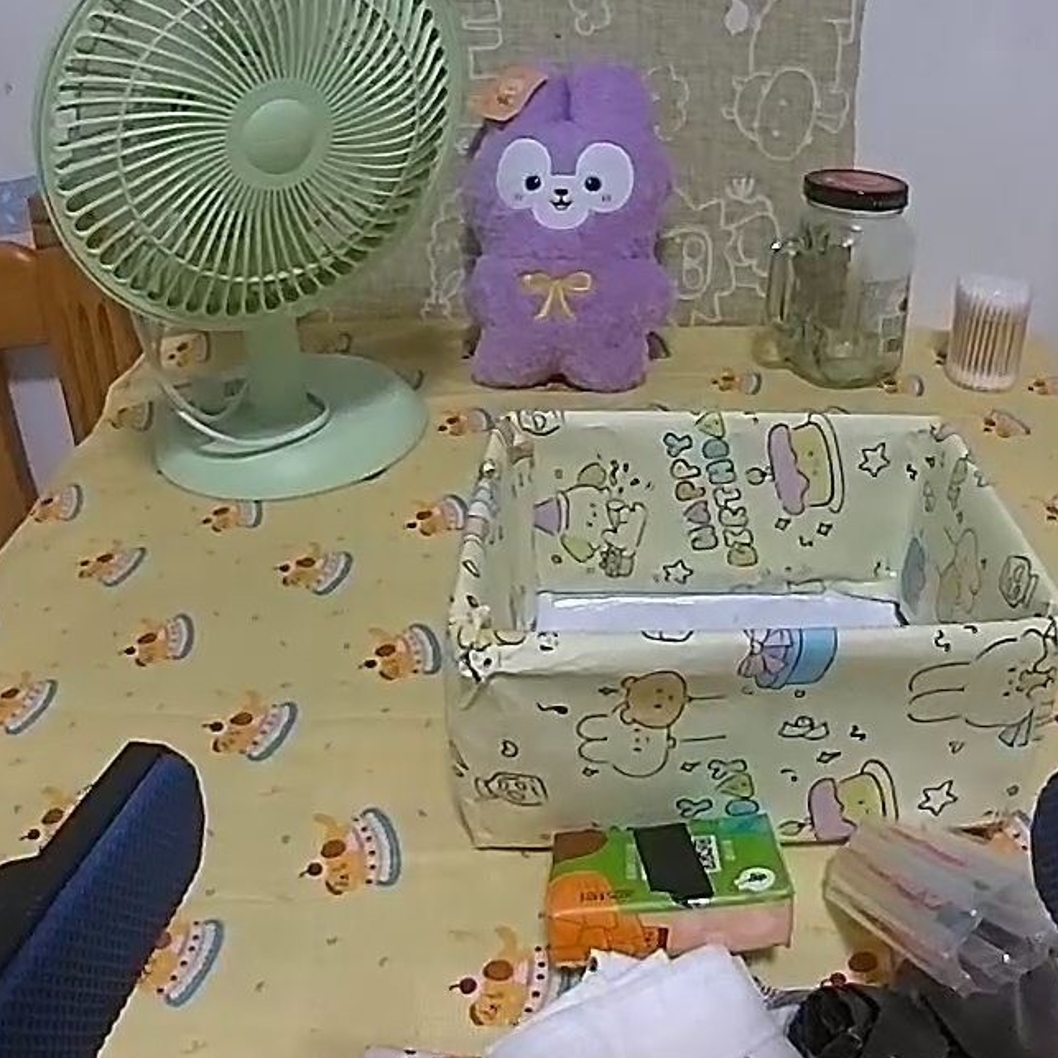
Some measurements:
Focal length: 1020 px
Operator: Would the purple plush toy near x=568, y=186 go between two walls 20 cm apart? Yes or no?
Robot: Yes
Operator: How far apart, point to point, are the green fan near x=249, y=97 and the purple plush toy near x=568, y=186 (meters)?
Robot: Around 0.270 m
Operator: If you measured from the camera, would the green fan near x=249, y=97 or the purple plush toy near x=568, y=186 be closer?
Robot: The green fan
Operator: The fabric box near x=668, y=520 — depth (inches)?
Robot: Around 17.1 in
